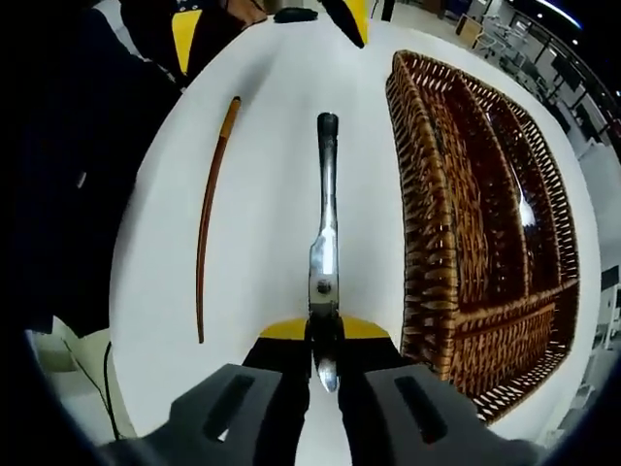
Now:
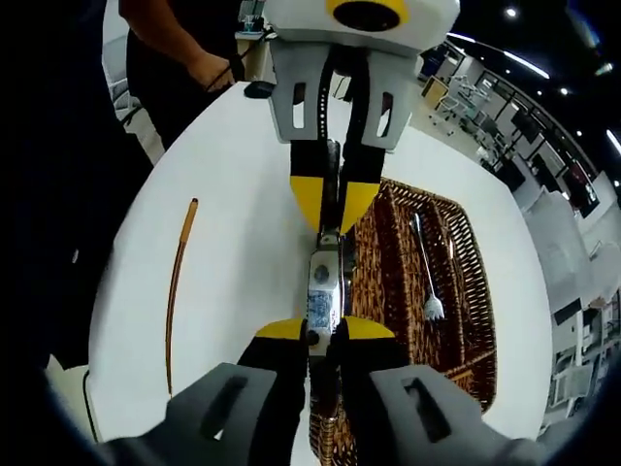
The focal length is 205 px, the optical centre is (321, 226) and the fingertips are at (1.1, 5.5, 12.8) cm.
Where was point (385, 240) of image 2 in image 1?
[467, 128]
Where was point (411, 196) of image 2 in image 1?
[481, 92]
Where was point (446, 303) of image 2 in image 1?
[537, 210]
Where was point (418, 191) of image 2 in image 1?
[488, 87]
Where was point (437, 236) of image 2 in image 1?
[514, 136]
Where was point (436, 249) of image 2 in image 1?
[516, 150]
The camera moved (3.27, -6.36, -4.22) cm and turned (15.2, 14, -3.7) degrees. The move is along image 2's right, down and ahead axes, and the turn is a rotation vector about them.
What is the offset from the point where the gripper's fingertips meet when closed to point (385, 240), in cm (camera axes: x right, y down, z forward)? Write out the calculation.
Same point in image 1: (467, 128)
Lens distortion: too large to triangulate
Estimated depth ≈ 25.2 cm
Right of the camera ≈ 8.1 cm
Down from the camera ≈ 1.8 cm
Offset = (right, down, depth) − fingertips = (8.1, 1.8, 25.2) − (1.1, 5.5, 12.8) = (7.0, -3.7, 12.4) cm
Between the fingers? no
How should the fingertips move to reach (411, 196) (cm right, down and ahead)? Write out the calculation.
Same point in image 1: (481, 92)
Lens distortion: too large to triangulate
Estimated depth ≈ 29.1 cm
Right of the camera ≈ 13.8 cm
Down from the camera ≈ -4.6 cm
Offset = (right, down, depth) − fingertips = (13.8, -4.6, 29.1) − (1.1, 5.5, 12.8) = (12.7, -10.1, 16.3) cm
Between the fingers? no
